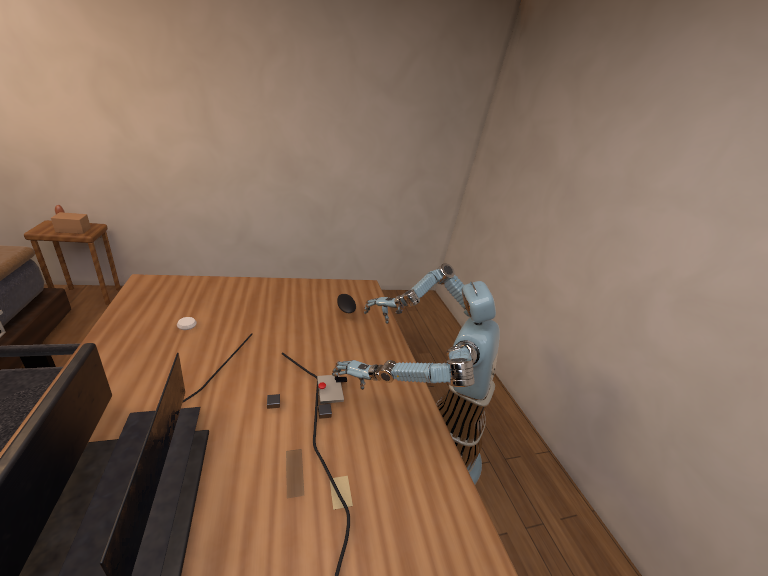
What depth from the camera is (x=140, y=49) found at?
7.819 feet

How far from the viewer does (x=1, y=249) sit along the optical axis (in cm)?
233.7

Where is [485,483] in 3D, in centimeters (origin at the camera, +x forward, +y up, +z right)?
(213.9, -126.3, 65.6)

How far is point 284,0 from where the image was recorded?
244.5 cm

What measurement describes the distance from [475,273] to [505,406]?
1.318 meters

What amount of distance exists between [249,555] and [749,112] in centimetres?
259.8

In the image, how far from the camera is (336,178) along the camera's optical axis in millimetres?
3214

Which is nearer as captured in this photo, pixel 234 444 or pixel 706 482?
pixel 234 444

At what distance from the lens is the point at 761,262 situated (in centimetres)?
140.6

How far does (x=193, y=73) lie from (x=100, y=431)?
100.69 inches

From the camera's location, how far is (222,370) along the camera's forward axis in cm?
159.9

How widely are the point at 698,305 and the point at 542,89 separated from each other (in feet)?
6.331

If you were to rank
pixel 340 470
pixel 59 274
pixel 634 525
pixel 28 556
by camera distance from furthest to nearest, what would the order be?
pixel 59 274
pixel 634 525
pixel 340 470
pixel 28 556

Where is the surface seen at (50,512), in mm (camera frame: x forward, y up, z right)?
(961, -652, -968)

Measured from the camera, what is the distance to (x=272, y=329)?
1.920 m

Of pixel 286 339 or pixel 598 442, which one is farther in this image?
pixel 598 442

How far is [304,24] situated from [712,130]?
2.702m

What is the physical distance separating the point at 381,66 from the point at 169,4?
1.562m

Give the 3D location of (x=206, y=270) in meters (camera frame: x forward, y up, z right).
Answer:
(3.359, 0.178, -1.802)

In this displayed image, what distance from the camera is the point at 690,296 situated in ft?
5.395

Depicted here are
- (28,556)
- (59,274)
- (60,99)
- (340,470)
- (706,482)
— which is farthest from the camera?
(59,274)

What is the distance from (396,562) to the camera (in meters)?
1.060

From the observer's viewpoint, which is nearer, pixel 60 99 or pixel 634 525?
pixel 634 525
